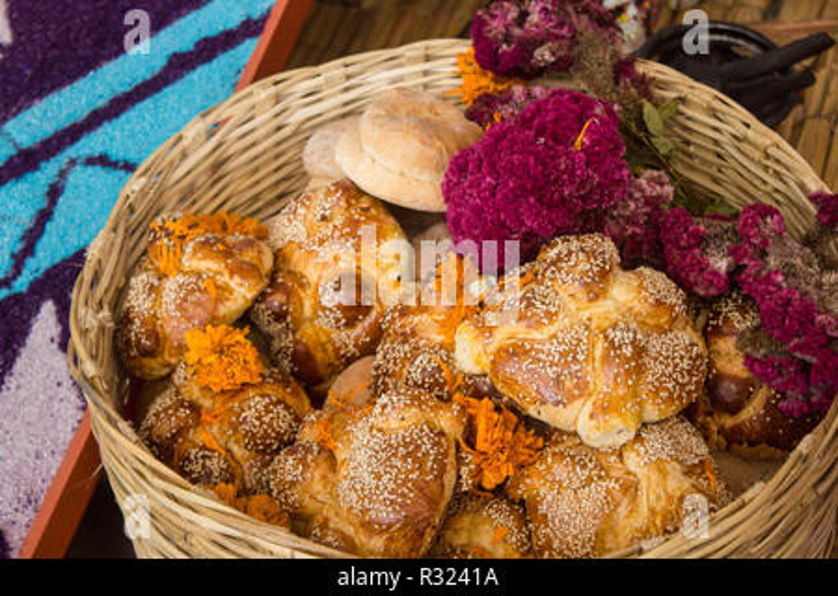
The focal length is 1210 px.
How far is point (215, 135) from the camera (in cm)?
78.0
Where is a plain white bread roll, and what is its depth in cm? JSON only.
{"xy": [405, 148], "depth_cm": 71.0}
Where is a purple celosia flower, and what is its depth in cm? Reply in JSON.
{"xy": [537, 174], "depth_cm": 63.3}
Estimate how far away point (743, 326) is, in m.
0.667
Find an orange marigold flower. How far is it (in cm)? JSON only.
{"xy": [194, 230], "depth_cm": 73.0}
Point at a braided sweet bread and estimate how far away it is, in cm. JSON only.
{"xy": [587, 341], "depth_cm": 62.1}
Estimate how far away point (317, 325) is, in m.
0.726
